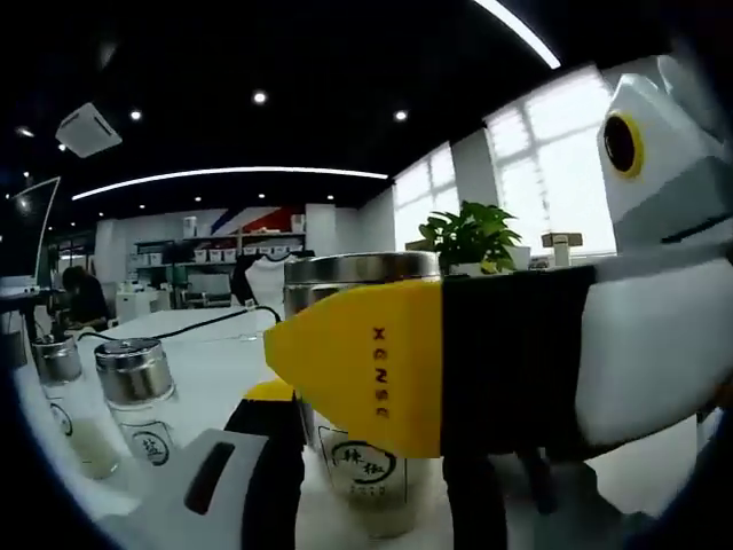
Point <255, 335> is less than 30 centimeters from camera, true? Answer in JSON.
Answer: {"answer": false}
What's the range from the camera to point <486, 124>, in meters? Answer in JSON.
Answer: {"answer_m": 2.290}
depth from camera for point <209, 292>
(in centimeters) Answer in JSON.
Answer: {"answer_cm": 394.0}
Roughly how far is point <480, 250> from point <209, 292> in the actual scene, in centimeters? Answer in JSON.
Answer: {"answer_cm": 483.9}
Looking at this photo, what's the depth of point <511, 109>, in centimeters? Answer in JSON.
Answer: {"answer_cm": 190.7}
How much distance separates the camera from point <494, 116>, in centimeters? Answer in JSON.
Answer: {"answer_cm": 215.2}
